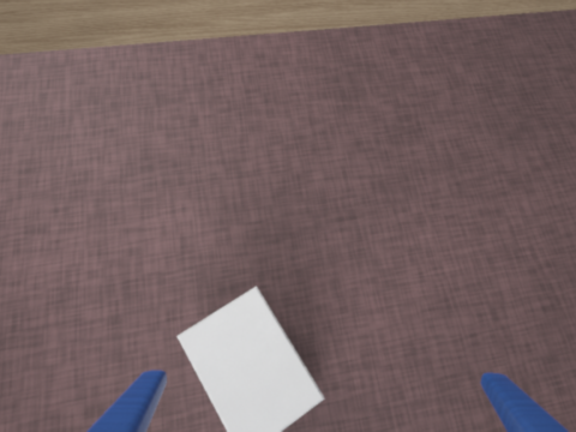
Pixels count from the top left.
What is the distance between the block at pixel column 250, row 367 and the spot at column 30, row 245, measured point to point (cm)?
Approximately 15.1 cm.
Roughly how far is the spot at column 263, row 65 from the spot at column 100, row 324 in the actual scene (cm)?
It's about 19.6 cm.
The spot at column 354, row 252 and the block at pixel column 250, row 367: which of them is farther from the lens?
Farther: the spot at column 354, row 252
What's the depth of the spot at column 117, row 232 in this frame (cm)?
About 22.2 cm from the camera.
